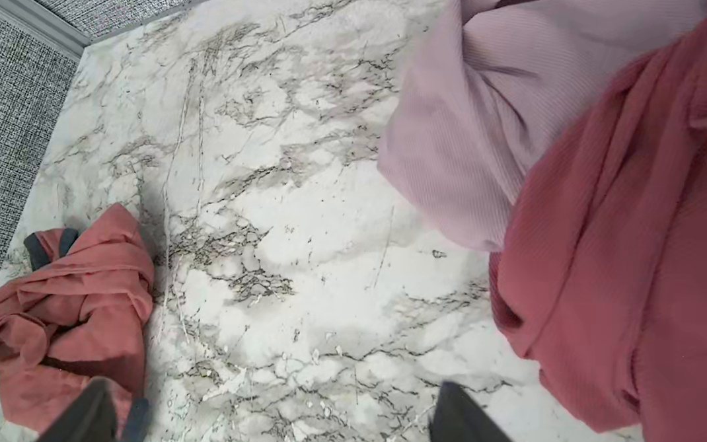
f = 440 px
distant one of the spot at pixel 493,429, the spot at pixel 658,185 = the spot at pixel 658,185
distance to the spot at pixel 258,435 minus distance to the spot at pixel 669,409 = 5.1 inches
the spot at pixel 344,38 camera depth = 15.2 inches
the spot at pixel 625,306 compared to the spot at pixel 409,265, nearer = the spot at pixel 625,306
real distance the spot at pixel 409,265 to the spot at pixel 493,429 = 8.6 inches
real distance the spot at pixel 258,435 to the spot at pixel 625,306 = 9.6 inches
